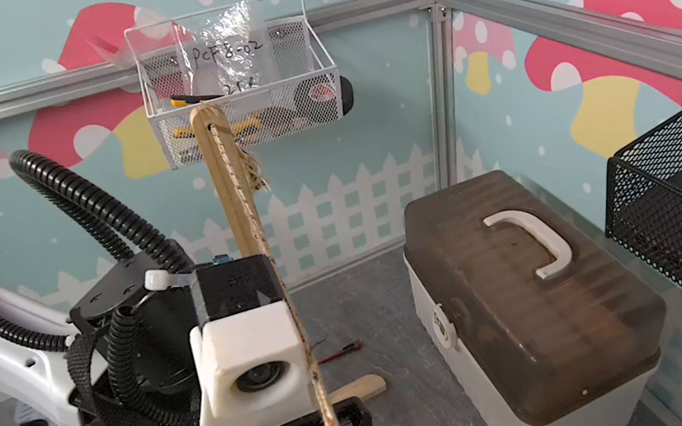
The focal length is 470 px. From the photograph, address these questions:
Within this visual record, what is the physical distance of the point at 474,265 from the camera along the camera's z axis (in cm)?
54.1

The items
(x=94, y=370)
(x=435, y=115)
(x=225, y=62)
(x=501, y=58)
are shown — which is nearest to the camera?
(x=94, y=370)

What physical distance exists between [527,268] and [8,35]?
69.9 centimetres

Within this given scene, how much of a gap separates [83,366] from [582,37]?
55.6 centimetres

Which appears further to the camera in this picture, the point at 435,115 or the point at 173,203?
the point at 435,115

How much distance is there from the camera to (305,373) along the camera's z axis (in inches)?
6.73

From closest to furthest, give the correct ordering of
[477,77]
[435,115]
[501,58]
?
1. [501,58]
2. [477,77]
3. [435,115]

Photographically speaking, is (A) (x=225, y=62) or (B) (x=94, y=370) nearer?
(B) (x=94, y=370)

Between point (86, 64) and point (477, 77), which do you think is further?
point (477, 77)

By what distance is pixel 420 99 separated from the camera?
901 mm

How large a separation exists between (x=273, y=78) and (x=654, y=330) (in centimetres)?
56.4

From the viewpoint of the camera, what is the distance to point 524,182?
764 mm

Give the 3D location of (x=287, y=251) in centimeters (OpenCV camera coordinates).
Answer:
(-10.2, 7.4, 94.6)

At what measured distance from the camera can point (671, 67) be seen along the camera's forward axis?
1.422 feet

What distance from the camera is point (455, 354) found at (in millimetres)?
609

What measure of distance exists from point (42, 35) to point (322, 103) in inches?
14.44

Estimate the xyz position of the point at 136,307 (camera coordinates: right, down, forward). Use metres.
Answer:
(-0.101, 0.045, 0.241)

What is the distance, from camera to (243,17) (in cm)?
66.8

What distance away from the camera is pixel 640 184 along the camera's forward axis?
1.082 feet

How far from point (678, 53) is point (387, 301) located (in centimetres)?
54.7

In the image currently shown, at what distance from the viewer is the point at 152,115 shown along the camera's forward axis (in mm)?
627

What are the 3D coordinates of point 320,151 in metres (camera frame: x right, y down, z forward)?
(-0.034, -0.103, 0.875)

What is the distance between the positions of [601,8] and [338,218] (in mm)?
573
